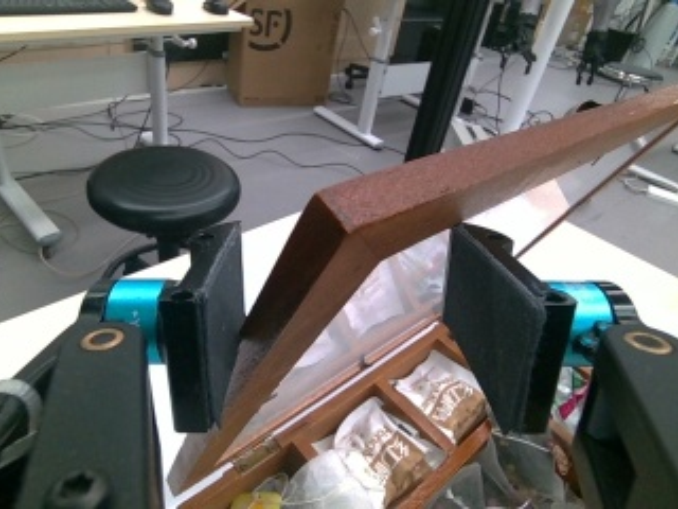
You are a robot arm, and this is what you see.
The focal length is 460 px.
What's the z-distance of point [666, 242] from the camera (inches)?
78
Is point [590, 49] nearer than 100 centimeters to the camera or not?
no
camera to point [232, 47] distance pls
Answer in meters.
2.41
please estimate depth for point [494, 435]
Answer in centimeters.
26
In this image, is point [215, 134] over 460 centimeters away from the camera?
no
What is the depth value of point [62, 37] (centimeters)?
100
